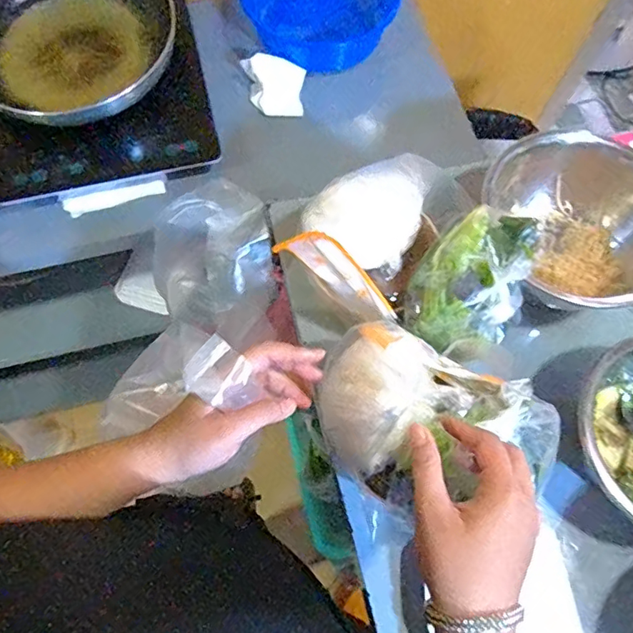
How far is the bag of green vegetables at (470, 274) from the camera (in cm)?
47.9
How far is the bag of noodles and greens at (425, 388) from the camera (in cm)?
41.9
